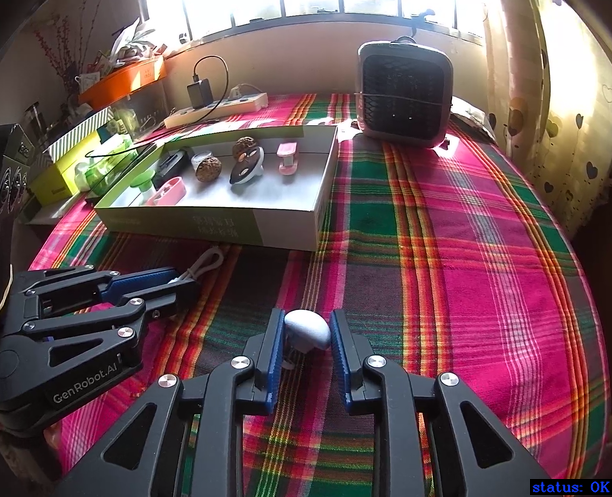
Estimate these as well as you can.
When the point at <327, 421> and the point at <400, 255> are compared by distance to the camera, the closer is the point at <327, 421>.
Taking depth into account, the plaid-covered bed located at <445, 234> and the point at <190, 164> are 30 cm apart.
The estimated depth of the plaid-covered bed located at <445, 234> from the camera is 16 cm.
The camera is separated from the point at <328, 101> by 44 cm.
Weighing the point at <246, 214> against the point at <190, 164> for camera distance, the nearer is the point at <246, 214>.
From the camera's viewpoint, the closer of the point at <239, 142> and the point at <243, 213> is the point at <243, 213>.
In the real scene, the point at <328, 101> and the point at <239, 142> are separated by 30 cm, point to point.
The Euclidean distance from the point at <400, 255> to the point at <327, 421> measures 11 cm.
